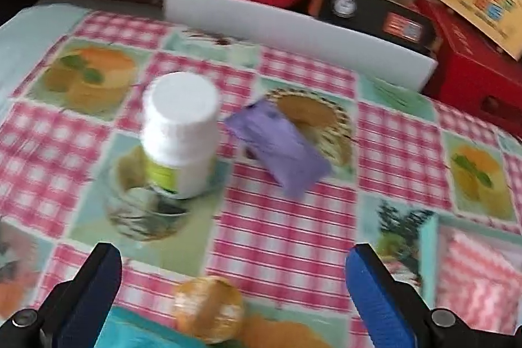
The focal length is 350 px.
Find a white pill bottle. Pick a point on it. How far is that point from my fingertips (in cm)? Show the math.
Where the fingertips would meet: pixel (230, 247), depth ≈ 13.1 cm
White pill bottle: pixel (181, 129), depth ≈ 21.9 cm
Ahead = object depth - fingertip depth = 21.9 - 13.1 = 8.8 cm
Right of the fingertips ≈ -3.2 cm
Down from the fingertips ≈ -5.2 cm
Straight-line distance = sqrt(ahead^2 + right^2 + down^2) = sqrt(8.8^2 + (-3.2)^2 + (-5.2)^2) = 10.7 cm
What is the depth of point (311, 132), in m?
0.360
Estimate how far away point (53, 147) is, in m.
0.304
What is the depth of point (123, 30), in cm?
41.7
